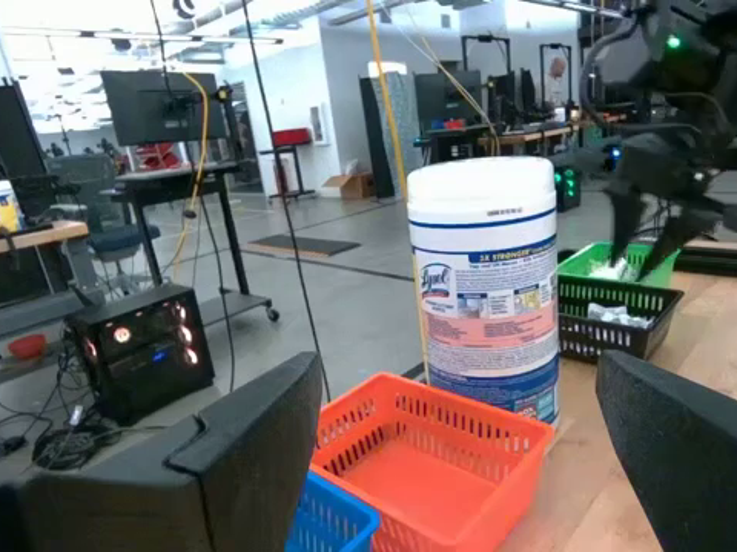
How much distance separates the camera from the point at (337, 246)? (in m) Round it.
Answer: 4.56 meters.
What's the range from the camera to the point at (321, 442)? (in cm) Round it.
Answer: 36 centimeters.
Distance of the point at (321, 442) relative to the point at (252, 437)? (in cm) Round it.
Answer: 30 centimeters.
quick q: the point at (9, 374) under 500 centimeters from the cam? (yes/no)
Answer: Yes.
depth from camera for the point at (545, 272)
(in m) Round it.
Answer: 0.32 meters.
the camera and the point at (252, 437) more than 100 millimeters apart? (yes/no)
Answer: No.
